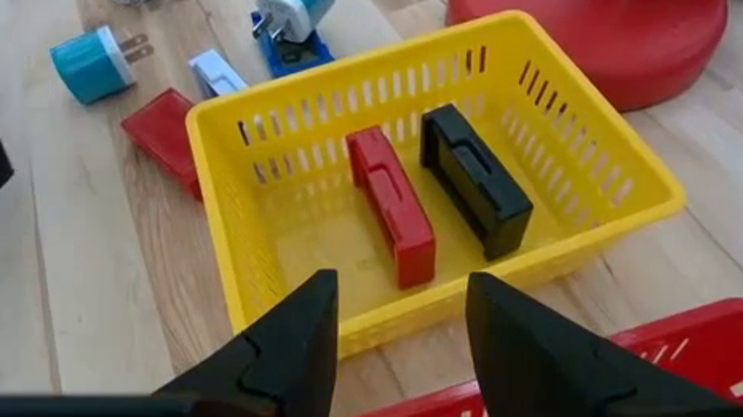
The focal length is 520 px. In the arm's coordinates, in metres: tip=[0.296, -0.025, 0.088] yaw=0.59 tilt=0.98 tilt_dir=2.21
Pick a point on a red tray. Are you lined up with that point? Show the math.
Red tray: pixel (729, 353)
Spot straight below the gripper: (408, 414)
Offset right in the picture: about 0.099 m
Offset up in the picture: about 0.006 m
Picture right, in the arm's axes = (cos(yaw), sin(yaw)) = (cos(0.59), sin(0.59)) = (0.831, 0.556)
Picture up, in the arm's axes = (-sin(yaw), cos(yaw)) = (-0.556, 0.831)
Move = offset right * picture right + offset up * picture up = 0.099 * (0.831, 0.556) + 0.006 * (-0.556, 0.831) = (0.079, 0.060) m
New position = tip + move = (0.296, -0.025) + (0.079, 0.060) = (0.375, 0.035) m
Length of the move = sqrt(0.079^2 + 0.060^2) = 0.099 m
Lined up (within 0.02 m)? 0.099 >= 0.02, so no
